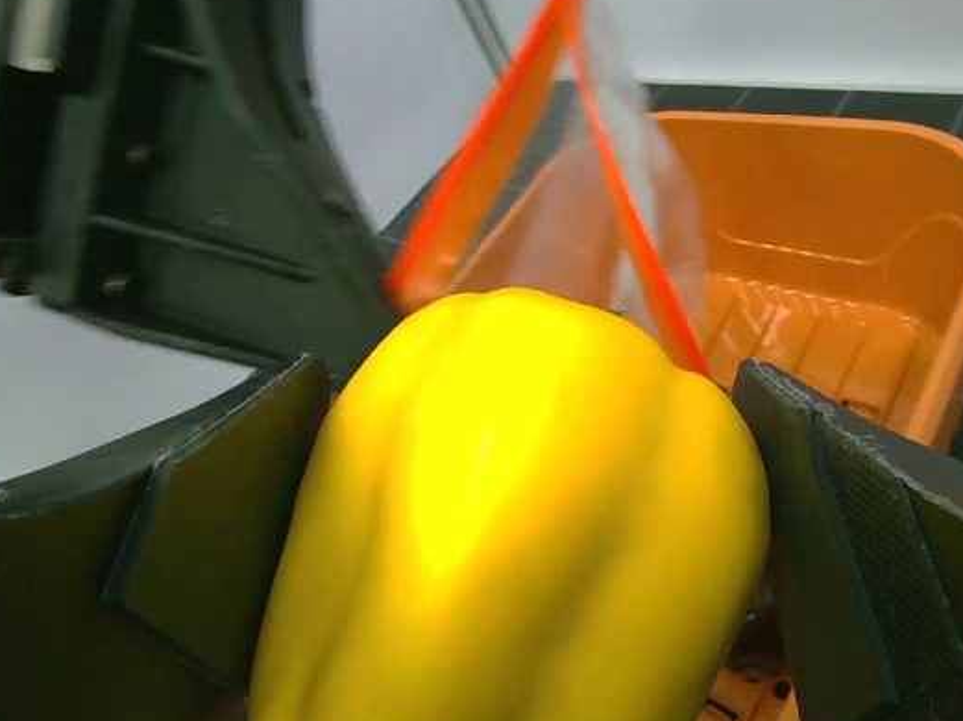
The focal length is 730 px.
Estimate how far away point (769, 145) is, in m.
0.435
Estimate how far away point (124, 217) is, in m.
0.156
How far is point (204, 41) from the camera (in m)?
0.146
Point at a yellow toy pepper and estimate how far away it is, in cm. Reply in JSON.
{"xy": [529, 533], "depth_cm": 8.8}
